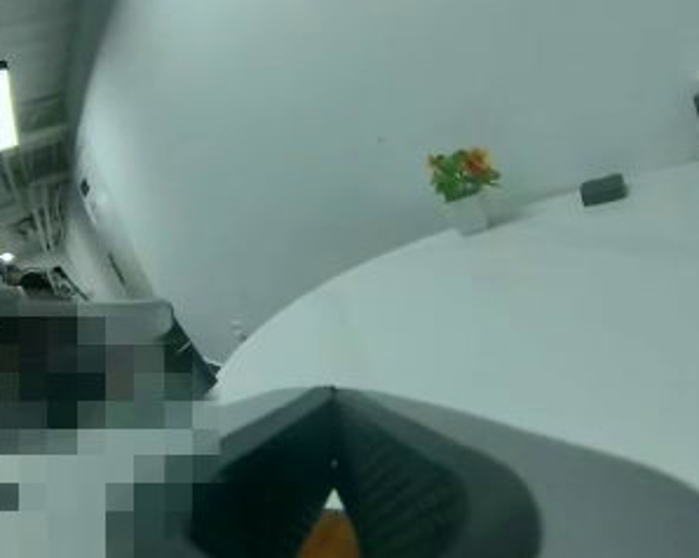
Say whether point (x=155, y=109) sits closer to the lens than point (x=43, y=221) does. Return a boolean.
=> True
Judging from the image, how far is point (x=655, y=294) from point (x=155, y=109) (feet)?
=> Roughly 5.4 ft
When you look at this picture and think about how far things are from the camera, which would you say is nearer, point (x=41, y=153) or point (x=294, y=371)?
=> Point (x=294, y=371)
Which one's nearer, point (x=209, y=296) or point (x=655, y=294)?
=> Point (x=655, y=294)
Estimate the camera's range to point (x=643, y=212). I need it in feet.
=> Roughly 1.2 ft
How far is point (x=294, y=371) away from point (x=643, y=212) (feet)?
=> Roughly 1.6 ft
